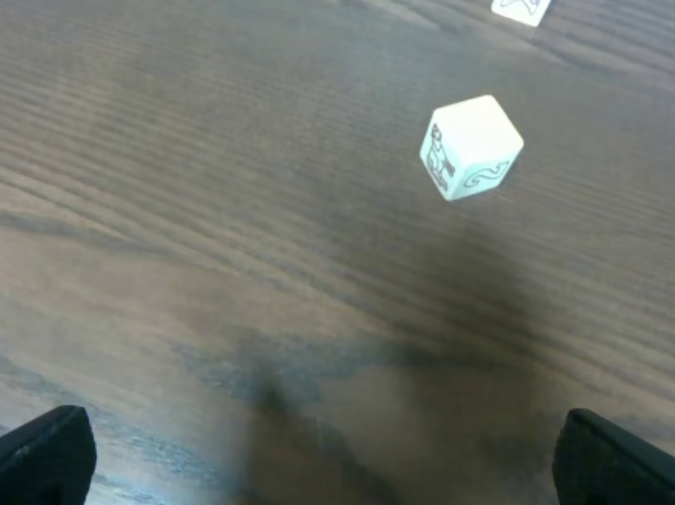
estimated depth of the white block at (474, 144) (centimetres): 20.8
lateral correction for the white block at (474, 144): right
the white block at (474, 144) vert. offset from the gripper's centerline, wrist cam (centimetres): up: 2.2
